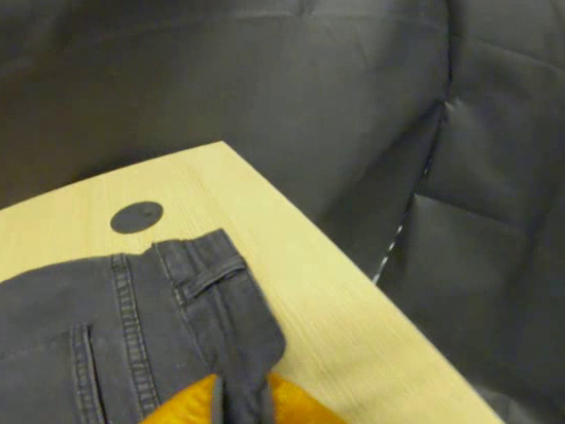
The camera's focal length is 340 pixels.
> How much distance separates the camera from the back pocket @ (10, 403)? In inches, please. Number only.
4.2
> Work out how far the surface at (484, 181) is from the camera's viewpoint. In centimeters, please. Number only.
52.6
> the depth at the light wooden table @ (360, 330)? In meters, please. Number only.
0.176
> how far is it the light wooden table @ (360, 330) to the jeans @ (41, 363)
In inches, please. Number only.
7.5
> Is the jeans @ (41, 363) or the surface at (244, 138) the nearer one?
jeans @ (41, 363)
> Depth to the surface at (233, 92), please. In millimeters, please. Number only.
400
